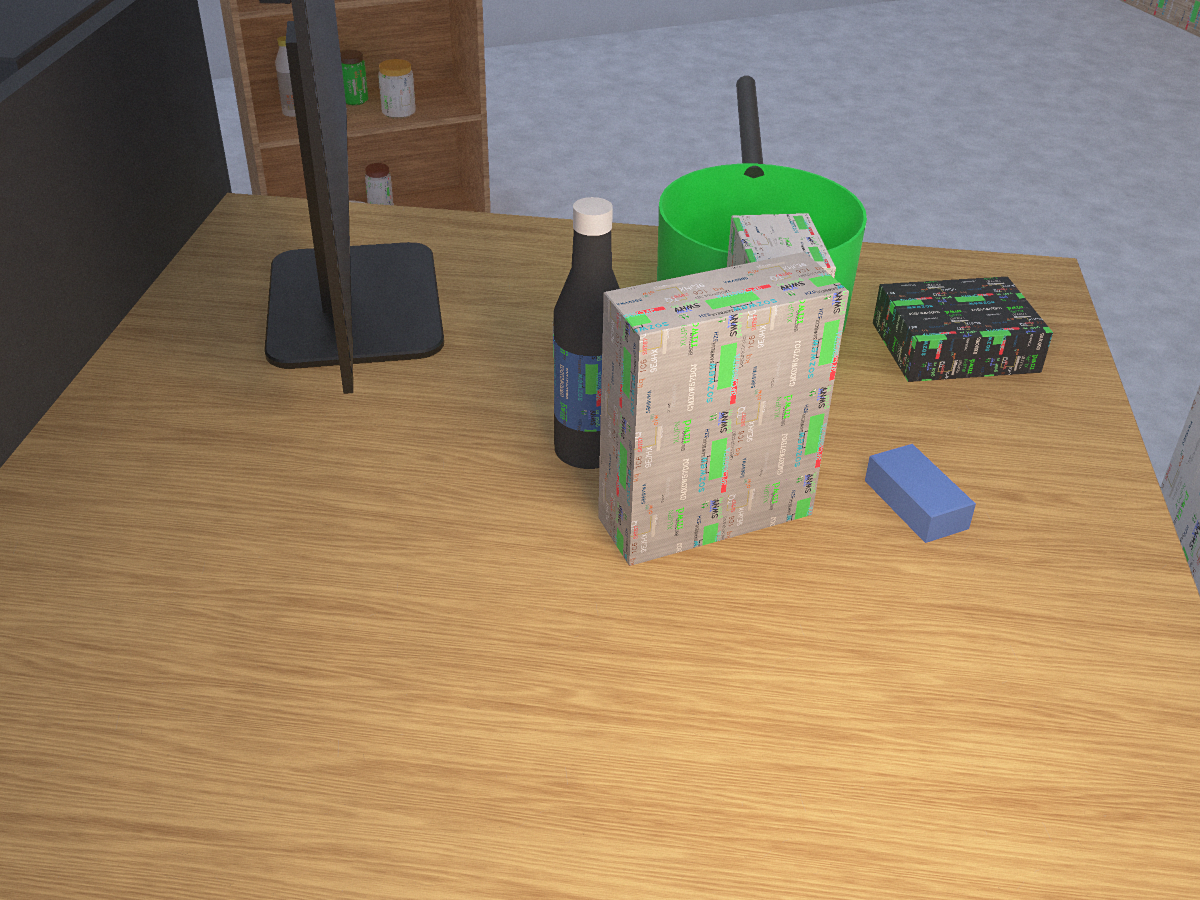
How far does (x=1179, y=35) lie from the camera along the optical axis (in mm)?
4273

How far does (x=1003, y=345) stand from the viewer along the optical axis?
45.30 inches

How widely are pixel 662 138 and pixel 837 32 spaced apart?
1.112 meters

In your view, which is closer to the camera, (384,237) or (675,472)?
(675,472)

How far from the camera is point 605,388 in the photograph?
2.990ft

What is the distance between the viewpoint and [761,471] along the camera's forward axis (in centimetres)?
95.1

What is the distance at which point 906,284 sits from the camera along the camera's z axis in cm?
121.3

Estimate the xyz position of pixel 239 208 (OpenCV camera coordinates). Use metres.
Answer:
(-0.415, -0.278, 1.414)

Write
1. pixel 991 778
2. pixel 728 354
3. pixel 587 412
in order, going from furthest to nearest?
pixel 587 412, pixel 728 354, pixel 991 778

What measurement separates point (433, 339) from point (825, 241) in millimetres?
417

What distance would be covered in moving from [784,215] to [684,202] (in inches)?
7.90

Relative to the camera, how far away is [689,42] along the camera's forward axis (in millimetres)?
4125

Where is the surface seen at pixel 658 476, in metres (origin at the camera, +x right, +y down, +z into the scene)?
(0.043, 0.020, 0.909)

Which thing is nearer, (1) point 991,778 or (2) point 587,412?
(1) point 991,778

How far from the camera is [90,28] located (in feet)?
3.689

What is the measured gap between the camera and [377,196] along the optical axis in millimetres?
3036

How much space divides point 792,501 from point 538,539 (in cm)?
20.6
